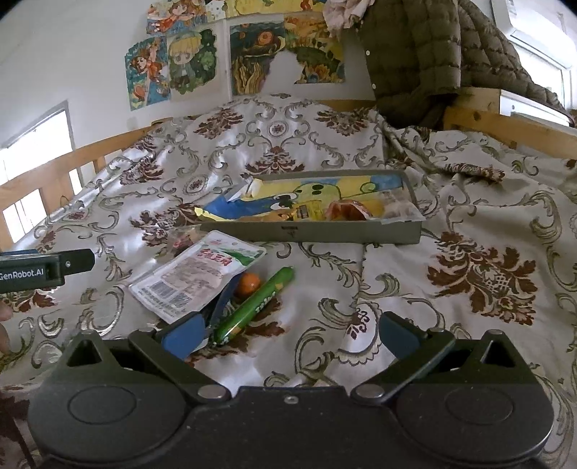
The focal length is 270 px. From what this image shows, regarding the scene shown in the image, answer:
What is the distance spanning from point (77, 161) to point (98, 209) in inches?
12.86

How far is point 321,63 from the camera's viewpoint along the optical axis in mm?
1026

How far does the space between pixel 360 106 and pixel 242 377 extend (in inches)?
47.20

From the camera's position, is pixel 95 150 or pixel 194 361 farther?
pixel 95 150

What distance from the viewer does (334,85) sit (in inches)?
42.56

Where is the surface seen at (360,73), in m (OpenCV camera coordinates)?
(0.325, -0.825, 1.048)

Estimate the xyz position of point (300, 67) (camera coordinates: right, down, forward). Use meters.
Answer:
(0.041, -0.832, 1.037)

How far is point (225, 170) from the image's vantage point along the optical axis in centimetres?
65.7

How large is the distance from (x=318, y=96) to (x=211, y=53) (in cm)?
55.7

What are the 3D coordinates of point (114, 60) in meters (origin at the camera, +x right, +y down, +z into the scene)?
(-0.938, -0.995, 0.923)

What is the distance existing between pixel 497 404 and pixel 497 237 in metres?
0.366

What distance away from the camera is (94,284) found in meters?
0.304

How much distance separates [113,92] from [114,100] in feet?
0.166

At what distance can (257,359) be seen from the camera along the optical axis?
0.749 feet

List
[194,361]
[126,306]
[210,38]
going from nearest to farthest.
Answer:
[194,361] → [126,306] → [210,38]

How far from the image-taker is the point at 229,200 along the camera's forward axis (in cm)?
53.0

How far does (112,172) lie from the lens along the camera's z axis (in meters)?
0.612

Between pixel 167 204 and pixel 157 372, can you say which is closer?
pixel 157 372

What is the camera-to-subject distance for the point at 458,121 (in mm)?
596

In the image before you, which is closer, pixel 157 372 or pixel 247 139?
pixel 157 372

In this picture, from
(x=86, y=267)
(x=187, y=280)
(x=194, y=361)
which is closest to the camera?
(x=86, y=267)

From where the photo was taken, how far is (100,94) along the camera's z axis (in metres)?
1.011

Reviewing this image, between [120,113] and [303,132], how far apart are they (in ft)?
3.518
